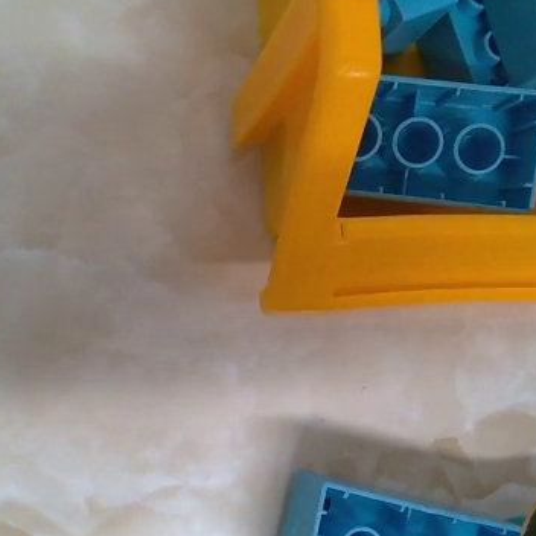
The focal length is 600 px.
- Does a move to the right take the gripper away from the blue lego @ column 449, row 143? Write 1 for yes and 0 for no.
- 0
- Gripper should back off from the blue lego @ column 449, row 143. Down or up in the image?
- Down.
